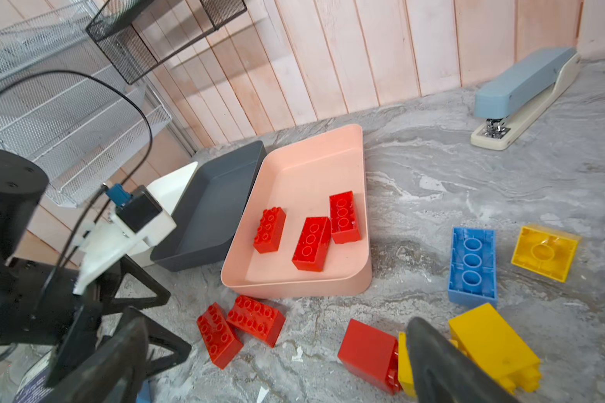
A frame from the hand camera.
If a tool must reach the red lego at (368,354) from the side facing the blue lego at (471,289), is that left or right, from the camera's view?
right
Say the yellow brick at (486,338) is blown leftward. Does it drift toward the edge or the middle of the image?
the middle
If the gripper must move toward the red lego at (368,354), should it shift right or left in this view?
right
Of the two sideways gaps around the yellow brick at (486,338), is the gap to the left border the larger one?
yes
